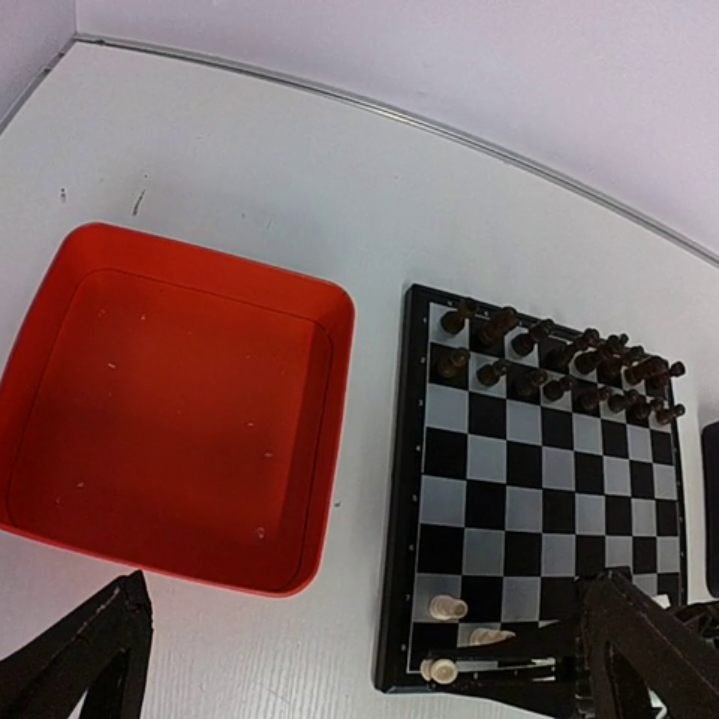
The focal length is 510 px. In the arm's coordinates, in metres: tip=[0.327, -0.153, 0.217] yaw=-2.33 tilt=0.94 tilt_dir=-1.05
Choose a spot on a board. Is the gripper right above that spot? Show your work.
Board: pixel (548, 495)
Where the gripper would land: (252, 587)
Gap right in the image ≈ 0.212 m
Gap up in the image ≈ 0.060 m
Image right, in the arm's axes = (cos(yaw), sin(yaw)) = (cos(-2.33), sin(-2.33)) = (-0.688, -0.725)
Image up, in the arm's axes = (-sin(yaw), cos(yaw)) = (0.725, -0.688)
Move = gap right × image right + gap up × image up = 0.212 × (-0.688, -0.725) + 0.060 × (0.725, -0.688) = (-0.102, -0.195) m
New position = tip + move = (0.327, -0.153) + (-0.102, -0.195) = (0.225, -0.348) m
Distance to move = √((-0.102)² + (-0.195)²) = 0.220 m
Lined up (within 0.02 m)? 0.220 ≥ 0.02, so no
